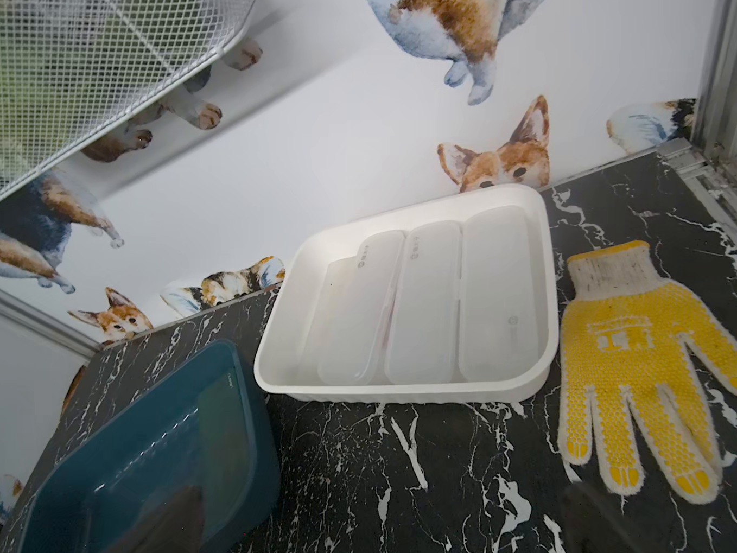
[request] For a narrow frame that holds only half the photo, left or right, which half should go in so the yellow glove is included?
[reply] Right
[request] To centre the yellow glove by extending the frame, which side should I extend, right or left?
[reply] Right
